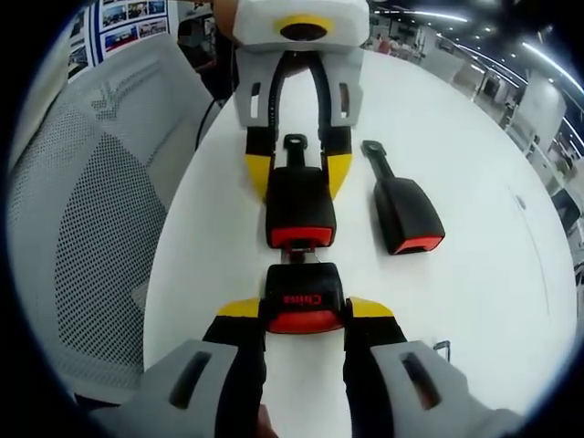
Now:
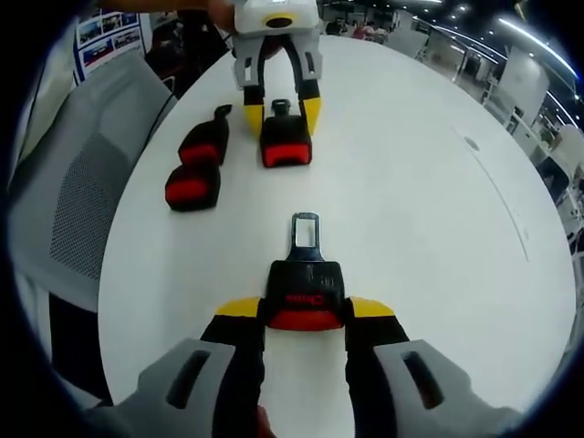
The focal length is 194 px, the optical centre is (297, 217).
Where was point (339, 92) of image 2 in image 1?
[420, 136]
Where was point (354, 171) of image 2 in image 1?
[455, 250]
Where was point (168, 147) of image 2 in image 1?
[226, 180]
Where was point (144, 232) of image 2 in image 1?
hidden
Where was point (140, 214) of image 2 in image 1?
[202, 295]
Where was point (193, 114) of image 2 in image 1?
hidden
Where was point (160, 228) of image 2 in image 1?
hidden
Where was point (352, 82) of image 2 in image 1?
[425, 122]
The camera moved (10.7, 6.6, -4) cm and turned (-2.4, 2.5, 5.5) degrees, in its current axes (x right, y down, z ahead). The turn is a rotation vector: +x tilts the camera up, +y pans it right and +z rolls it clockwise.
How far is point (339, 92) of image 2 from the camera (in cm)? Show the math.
Same point in image 1: (420, 136)
Lens distortion: too large to triangulate
Estimated depth: about 30.8 cm
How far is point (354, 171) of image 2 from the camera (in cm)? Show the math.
Same point in image 1: (455, 250)
Lens distortion: too large to triangulate
Estimated depth: about 20.9 cm
